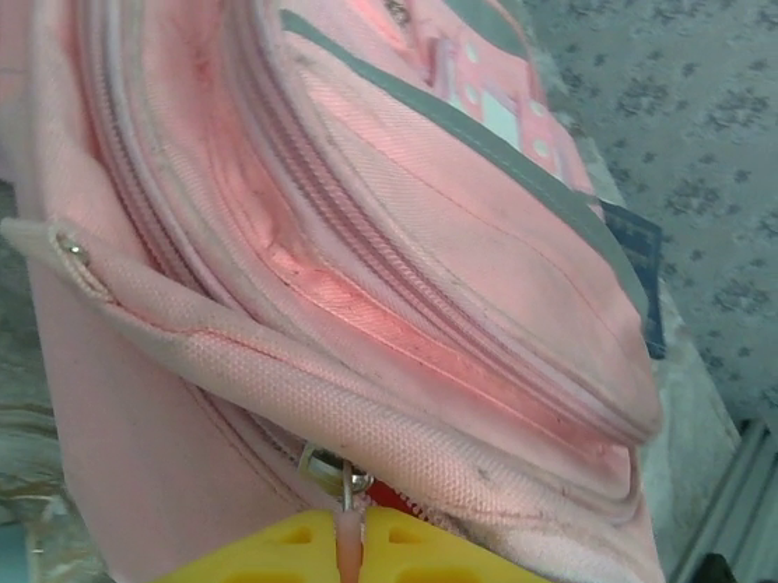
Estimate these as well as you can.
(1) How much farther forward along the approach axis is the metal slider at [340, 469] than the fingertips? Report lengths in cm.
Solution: Around 0.8 cm to go.
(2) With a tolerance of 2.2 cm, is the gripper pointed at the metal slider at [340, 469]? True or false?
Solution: true
